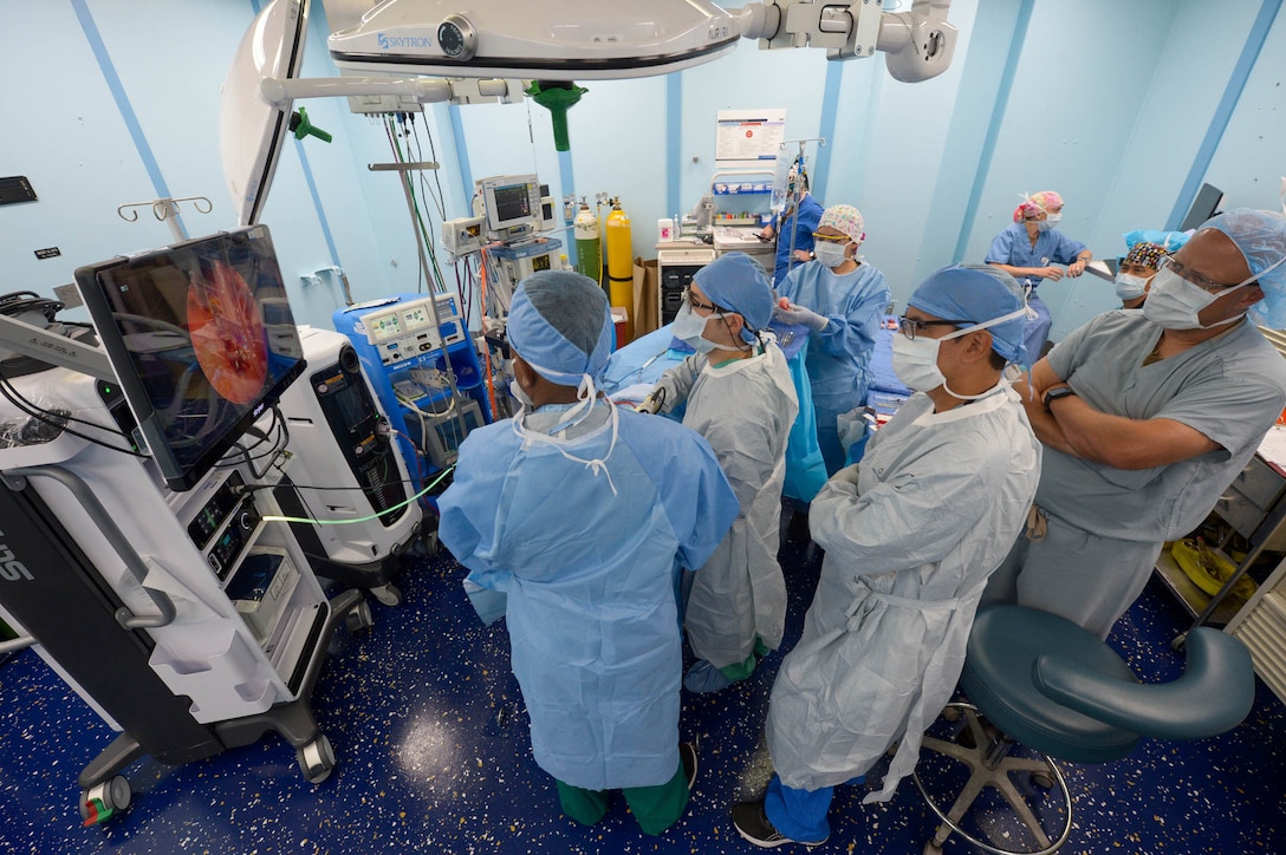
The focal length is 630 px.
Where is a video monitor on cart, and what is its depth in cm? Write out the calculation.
Location: (197, 344)
Edges: (194, 241), (197, 480)
Size in pixels = √((197 - 194)² + (480 - 241)²) = 239 px
Physical size ≈ 42.4 cm
Depth = focal length · physical size / size in pixels = 630 · 42.4 / 239 = 111.8 cm
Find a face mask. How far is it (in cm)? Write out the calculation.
Location: (1181, 302)
Edges: (1143, 304), (1244, 313)
Size in pixels = √((1244 - 1143)² + (313 - 304)²) = 101 px
Physical size ≈ 18.7 cm
Depth = focal length · physical size / size in pixels = 630 · 18.7 / 101 = 116.6 cm
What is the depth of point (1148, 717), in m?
0.961
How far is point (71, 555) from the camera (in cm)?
123.6
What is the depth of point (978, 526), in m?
1.048
